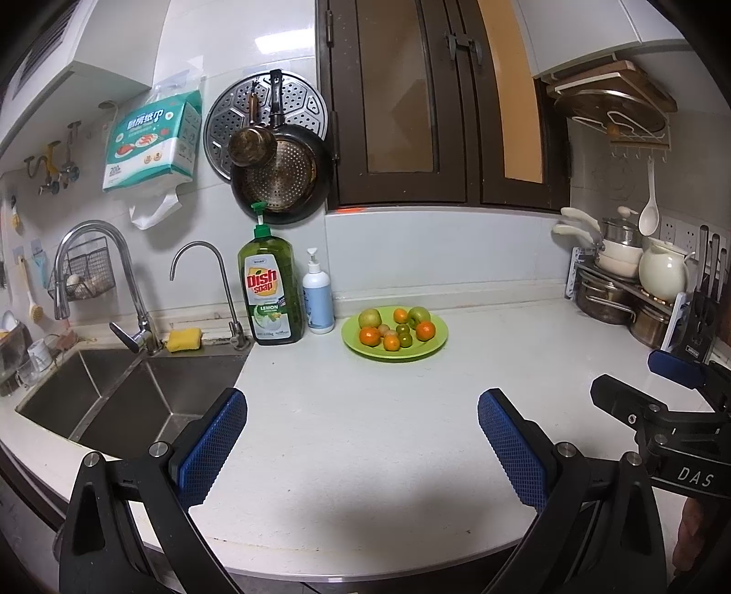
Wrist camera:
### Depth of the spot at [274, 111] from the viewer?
It's about 47.4 centimeters away.

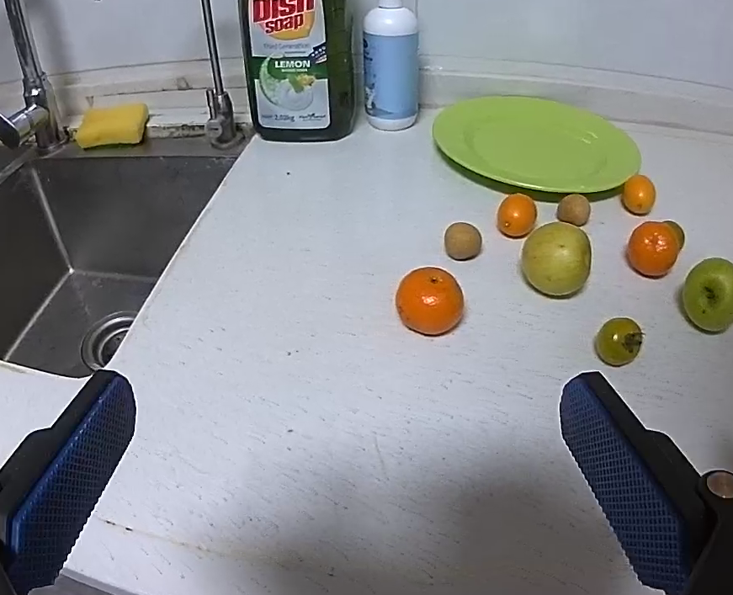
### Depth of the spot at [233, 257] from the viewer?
It's about 38.7 centimeters away.

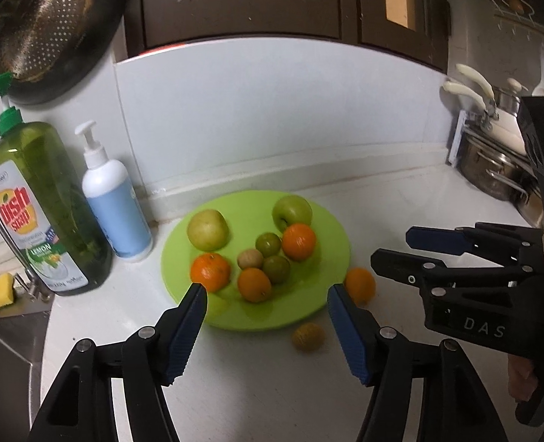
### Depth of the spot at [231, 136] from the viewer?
It's about 31.5 centimeters away.

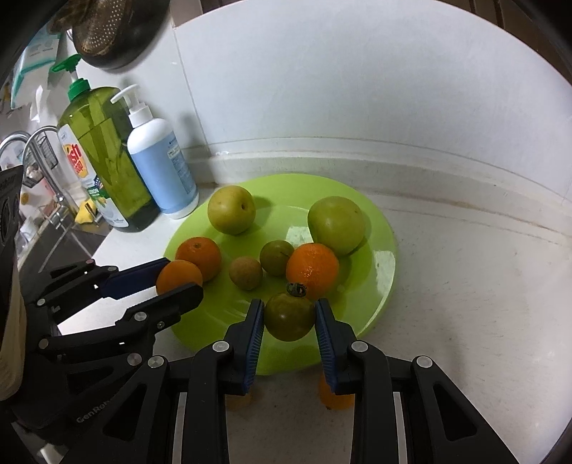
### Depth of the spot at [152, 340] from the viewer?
It's about 8.5 centimeters away.

